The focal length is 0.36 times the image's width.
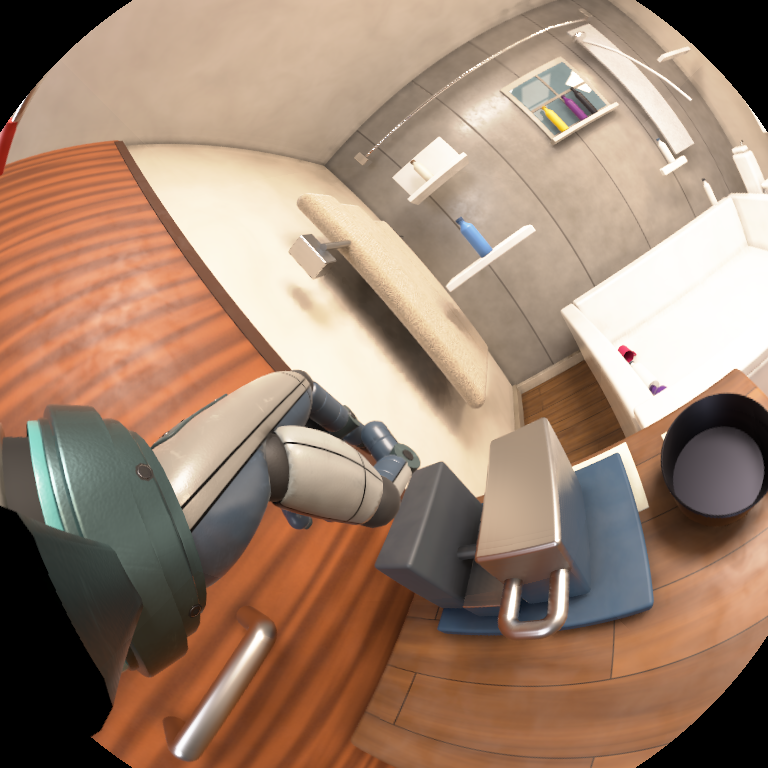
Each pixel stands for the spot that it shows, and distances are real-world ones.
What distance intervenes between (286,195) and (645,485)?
154.2cm

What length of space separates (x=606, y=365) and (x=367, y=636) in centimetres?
114.9

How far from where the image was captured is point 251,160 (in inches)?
39.45

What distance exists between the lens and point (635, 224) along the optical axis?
1.12 metres

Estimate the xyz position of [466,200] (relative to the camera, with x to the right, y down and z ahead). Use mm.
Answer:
(567, -1260, 1553)

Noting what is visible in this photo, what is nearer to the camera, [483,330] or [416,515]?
[416,515]

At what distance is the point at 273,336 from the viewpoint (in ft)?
2.19

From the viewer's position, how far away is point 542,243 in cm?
151.3

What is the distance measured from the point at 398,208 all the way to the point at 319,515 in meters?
2.13

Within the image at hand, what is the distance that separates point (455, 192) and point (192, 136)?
163.7cm

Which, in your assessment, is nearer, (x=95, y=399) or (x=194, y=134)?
(x=95, y=399)

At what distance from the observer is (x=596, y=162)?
1.03 meters

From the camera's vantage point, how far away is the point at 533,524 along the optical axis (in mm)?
155

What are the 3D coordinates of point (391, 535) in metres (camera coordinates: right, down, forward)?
(0.008, 0.156, 0.256)

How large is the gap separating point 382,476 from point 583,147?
229.2cm

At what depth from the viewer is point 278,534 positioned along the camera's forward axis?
31.9cm

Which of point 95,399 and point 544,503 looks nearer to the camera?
point 544,503

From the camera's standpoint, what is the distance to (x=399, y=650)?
244 millimetres

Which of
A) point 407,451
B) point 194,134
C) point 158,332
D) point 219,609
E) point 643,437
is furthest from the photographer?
point 194,134

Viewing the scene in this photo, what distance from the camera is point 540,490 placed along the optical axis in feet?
0.57

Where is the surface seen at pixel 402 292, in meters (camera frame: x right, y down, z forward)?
(0.060, -0.296, 0.860)

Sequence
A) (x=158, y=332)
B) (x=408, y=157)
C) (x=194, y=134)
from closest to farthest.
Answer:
(x=158, y=332)
(x=194, y=134)
(x=408, y=157)

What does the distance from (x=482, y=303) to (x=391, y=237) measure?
106.5 centimetres
